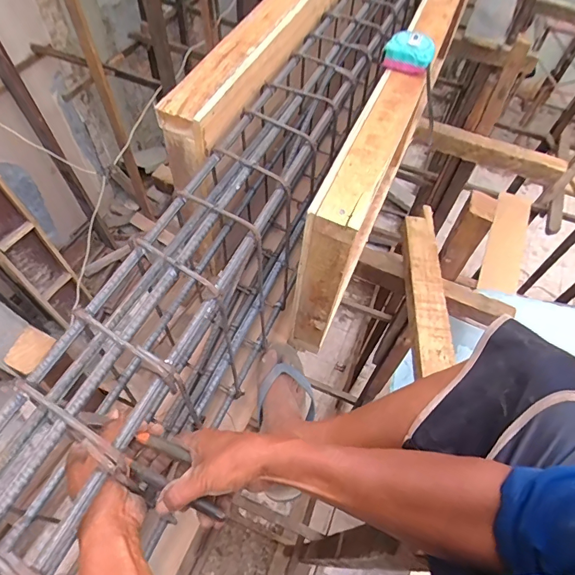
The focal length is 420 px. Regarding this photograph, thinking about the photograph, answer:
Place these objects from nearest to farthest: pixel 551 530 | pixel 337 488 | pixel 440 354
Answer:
pixel 551 530
pixel 337 488
pixel 440 354

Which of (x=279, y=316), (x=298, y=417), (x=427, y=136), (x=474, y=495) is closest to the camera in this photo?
(x=474, y=495)

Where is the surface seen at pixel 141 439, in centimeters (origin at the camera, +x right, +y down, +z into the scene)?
(-16.3, 17.0, 46.5)

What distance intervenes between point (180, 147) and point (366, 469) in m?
0.526

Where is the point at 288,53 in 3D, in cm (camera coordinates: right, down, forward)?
(0.2, -44.3, 78.8)

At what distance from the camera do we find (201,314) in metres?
0.469

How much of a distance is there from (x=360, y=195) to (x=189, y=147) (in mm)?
281

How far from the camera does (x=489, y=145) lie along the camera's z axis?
3.957 ft

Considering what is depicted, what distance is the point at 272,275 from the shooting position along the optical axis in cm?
70.5

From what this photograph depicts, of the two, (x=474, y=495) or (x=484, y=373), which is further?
(x=484, y=373)

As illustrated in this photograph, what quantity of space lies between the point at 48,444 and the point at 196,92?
1.672 ft

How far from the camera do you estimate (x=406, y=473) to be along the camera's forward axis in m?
0.392

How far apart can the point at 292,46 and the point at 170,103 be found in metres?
0.333

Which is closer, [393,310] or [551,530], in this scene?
[551,530]

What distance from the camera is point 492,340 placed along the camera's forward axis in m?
0.535

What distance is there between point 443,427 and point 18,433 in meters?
0.490

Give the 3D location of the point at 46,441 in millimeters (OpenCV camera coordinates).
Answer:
(-222, 142, 382)

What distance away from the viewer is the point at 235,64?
66.6cm

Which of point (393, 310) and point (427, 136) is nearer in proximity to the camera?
point (427, 136)

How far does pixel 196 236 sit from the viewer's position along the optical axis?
0.524 metres

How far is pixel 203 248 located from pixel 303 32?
0.475 meters

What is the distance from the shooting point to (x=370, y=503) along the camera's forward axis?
40.0 cm

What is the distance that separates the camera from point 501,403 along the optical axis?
0.492m
